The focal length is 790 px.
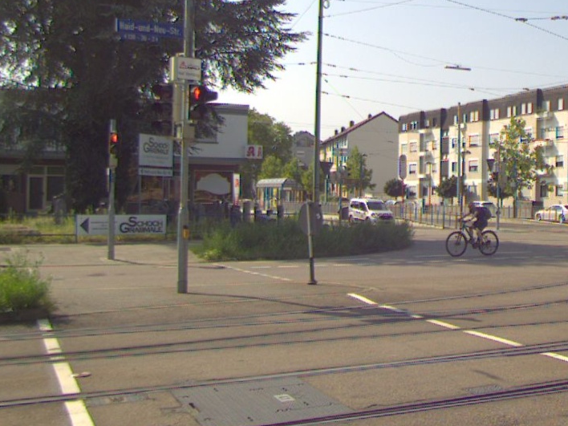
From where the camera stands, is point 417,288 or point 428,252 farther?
point 428,252

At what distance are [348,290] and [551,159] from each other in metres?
67.8

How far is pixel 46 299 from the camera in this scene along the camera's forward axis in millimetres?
11145

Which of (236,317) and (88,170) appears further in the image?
(88,170)

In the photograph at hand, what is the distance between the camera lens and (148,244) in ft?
76.7

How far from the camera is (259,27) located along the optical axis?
117 feet

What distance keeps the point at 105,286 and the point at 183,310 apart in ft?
8.90

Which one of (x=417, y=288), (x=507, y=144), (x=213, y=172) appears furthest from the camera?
(x=507, y=144)

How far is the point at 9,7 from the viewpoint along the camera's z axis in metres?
30.8

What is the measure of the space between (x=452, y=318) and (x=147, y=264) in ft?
34.0

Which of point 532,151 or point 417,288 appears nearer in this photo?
point 417,288

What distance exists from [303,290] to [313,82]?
91.1 ft

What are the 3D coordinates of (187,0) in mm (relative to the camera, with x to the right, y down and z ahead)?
(-3829, -8335, 33047)

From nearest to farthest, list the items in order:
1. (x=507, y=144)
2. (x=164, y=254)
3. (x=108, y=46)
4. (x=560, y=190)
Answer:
1. (x=164, y=254)
2. (x=108, y=46)
3. (x=507, y=144)
4. (x=560, y=190)

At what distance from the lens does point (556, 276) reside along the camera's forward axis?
1456 centimetres

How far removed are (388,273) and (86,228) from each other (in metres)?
12.8

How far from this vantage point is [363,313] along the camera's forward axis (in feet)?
33.6

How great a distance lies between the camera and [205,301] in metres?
11.3

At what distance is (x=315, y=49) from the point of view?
3916 cm

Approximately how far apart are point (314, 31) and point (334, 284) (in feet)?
90.7

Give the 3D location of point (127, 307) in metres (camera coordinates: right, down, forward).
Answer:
(-1.99, 1.18, 10.95)

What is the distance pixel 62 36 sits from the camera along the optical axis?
32917mm

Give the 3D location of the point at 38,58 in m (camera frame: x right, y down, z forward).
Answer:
(-9.40, -5.83, 33.01)
